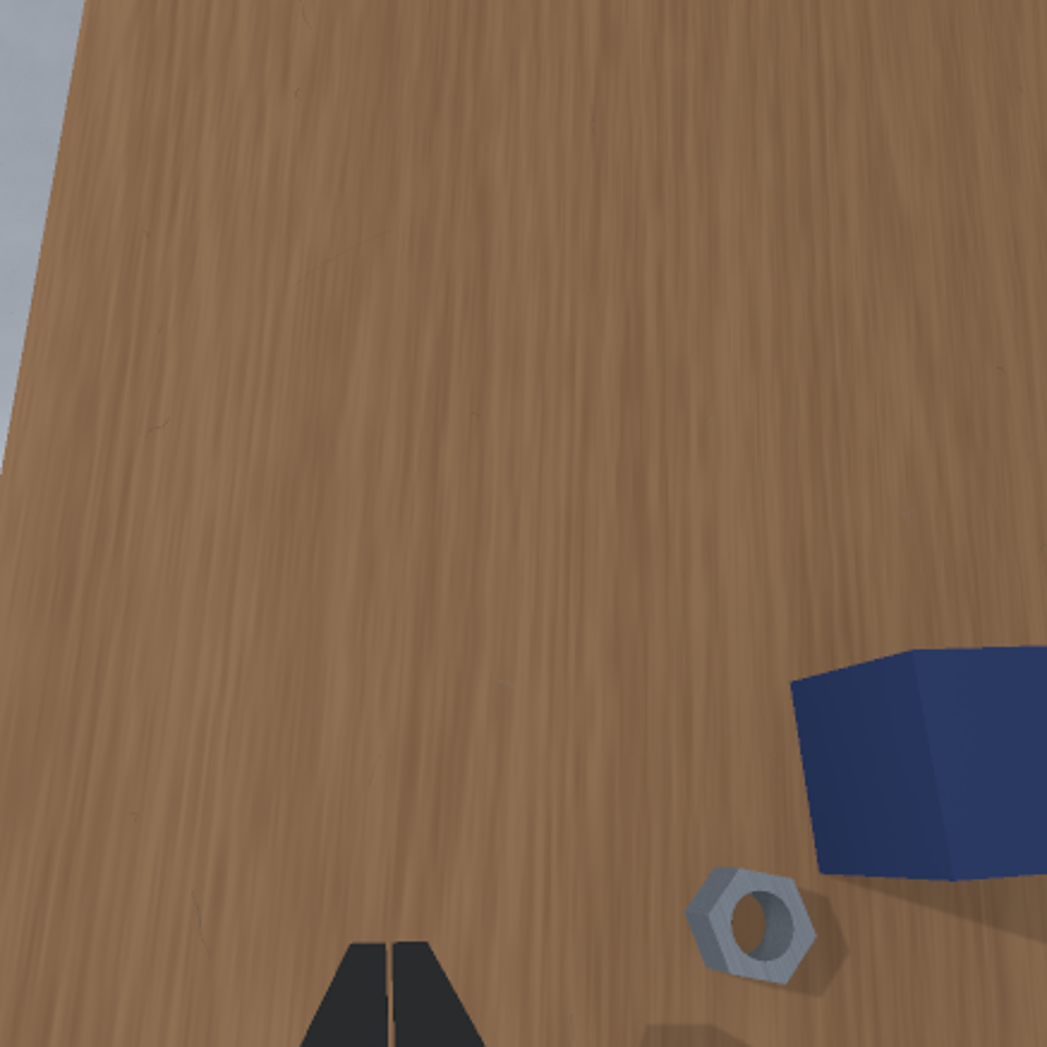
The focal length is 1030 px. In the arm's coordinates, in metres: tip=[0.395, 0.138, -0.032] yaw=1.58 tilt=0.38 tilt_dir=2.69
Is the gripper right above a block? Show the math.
Block: pixel (969, 765)
Going straight down, the gripper lands at: (341, 935)
Error right in the image ≈ 0.104 m
Error up in the image ≈ 0.027 m
Image right, in the arm's axes = (cos(yaw), sin(yaw)) = (cos(1.58), sin(1.58)) = (-0.009, 1.000)
Image up, in the arm's axes = (-sin(yaw), cos(yaw)) = (-1.000, -0.009)
Move = error right × image right + error up × image up = 0.104 × (-0.009, 1.000) + 0.027 × (-1.000, -0.009) = (-0.028, 0.104) m
New position = tip + move = (0.395, 0.138) + (-0.028, 0.104) = (0.367, 0.242) m
Length of the move = √((-0.028)² + 0.104²) = 0.108 m
Lined up (within 0.02 m)? 0.108 ≥ 0.02, so no
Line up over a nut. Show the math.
Nut: pixel (779, 923)
Going straight down, the gripper lands at: (341, 935)
Error right in the image ≈ 0.085 m
Error up in the image ≈ -0.001 m
Image right, in the arm's axes = (cos(yaw), sin(yaw)) = (cos(1.58), sin(1.58)) = (-0.009, 1.000)
Image up, in the arm's axes = (-sin(yaw), cos(yaw)) = (-1.000, -0.009)
Move = error right × image right + error up × image up = 0.085 × (-0.009, 1.000) + (-0.001) × (-1.000, -0.009) = (0.000, 0.085) m
New position = tip + move = (0.395, 0.138) + (0.000, 0.085) = (0.395, 0.223) m
Length of the move = √(0.000² + 0.085²) = 0.085 m
Lined up to begin with (within 0.02 m)? 0.085 ≥ 0.02, so no
